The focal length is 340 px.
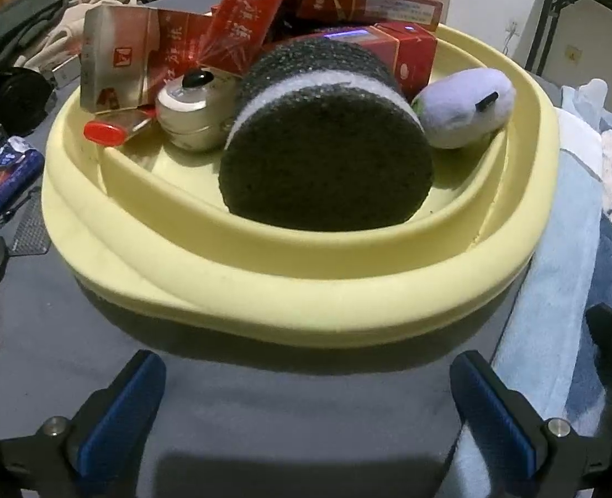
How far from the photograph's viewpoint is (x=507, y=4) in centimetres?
115.7

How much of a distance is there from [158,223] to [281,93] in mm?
60

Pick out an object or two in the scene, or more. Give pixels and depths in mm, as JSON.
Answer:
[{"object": "grey bedsheet", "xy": [255, 447], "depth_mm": 88}, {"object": "yellow basin", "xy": [310, 281], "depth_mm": 83}]

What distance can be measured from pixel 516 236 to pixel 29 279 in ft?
0.631

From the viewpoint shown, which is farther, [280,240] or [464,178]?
[464,178]

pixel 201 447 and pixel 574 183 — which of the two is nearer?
pixel 201 447

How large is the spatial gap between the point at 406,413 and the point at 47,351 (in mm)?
132

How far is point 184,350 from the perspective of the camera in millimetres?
105

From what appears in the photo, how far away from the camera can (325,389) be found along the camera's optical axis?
0.327 ft

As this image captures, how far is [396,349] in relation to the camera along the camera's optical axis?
10.8 centimetres

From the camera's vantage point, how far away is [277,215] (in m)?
0.103

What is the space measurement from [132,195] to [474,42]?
0.218 meters

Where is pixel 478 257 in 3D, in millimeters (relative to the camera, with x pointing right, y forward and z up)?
(48, 87, -2)

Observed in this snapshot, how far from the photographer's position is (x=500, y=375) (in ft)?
0.317

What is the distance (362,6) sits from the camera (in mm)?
130

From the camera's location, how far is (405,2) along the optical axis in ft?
0.441

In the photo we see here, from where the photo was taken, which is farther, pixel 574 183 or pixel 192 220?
pixel 574 183

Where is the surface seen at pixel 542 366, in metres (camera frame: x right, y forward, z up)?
(0.086, 0.096, -0.042)
